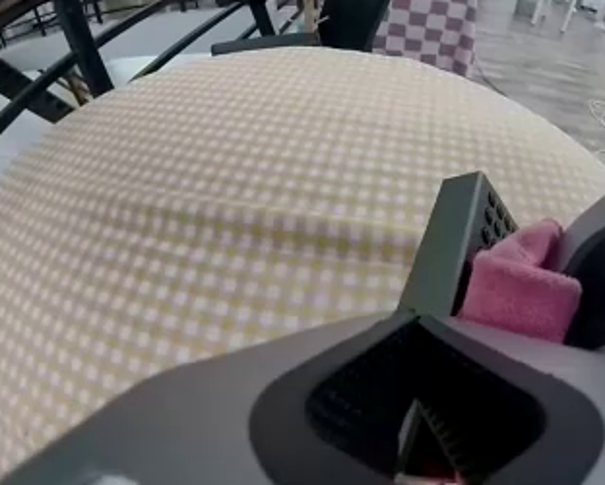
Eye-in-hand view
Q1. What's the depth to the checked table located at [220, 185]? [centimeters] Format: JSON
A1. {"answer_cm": 32.5}

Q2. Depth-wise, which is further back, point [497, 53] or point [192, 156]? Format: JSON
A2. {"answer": "point [497, 53]"}

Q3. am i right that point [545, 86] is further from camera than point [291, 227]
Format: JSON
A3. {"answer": true}

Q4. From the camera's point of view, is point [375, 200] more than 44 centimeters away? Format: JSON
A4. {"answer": false}

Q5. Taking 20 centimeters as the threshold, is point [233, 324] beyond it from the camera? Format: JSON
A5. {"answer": true}

